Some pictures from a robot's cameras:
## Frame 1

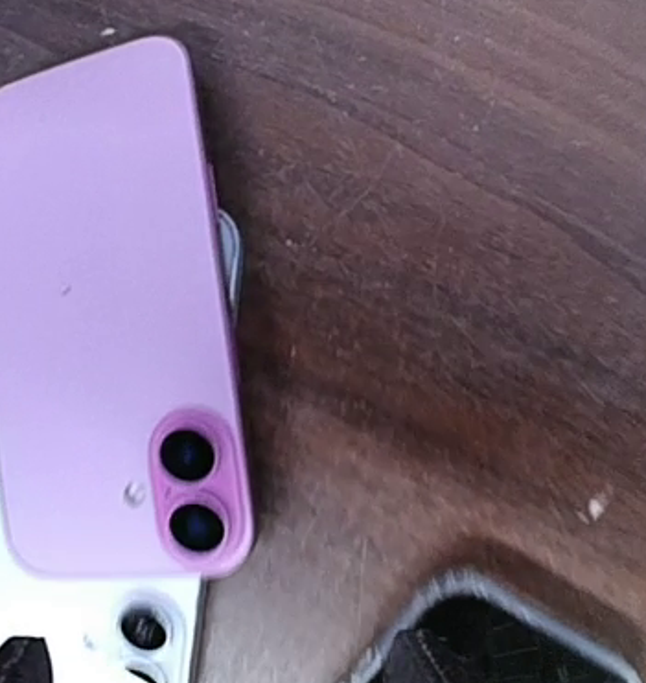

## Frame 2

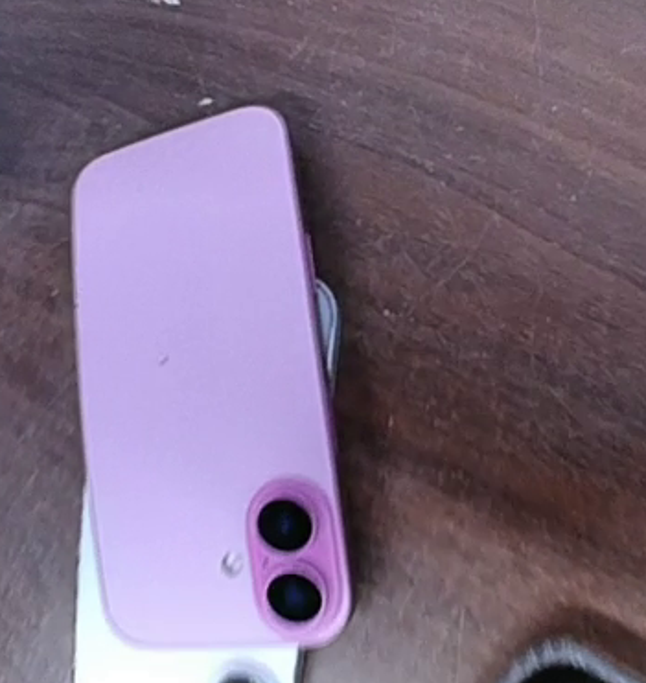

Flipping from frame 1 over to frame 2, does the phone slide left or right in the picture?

right

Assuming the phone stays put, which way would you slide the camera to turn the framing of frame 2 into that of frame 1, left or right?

right

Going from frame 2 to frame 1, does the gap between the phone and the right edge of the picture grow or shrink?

grow

